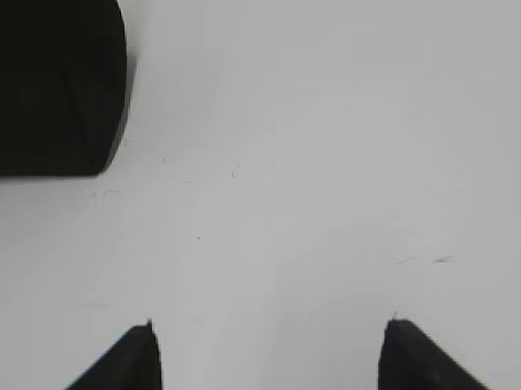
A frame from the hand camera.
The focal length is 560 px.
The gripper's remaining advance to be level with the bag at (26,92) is 28.2 cm.
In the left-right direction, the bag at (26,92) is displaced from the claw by 15.5 cm to the left.
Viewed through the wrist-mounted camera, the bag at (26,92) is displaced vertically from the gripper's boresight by 1.6 cm up.
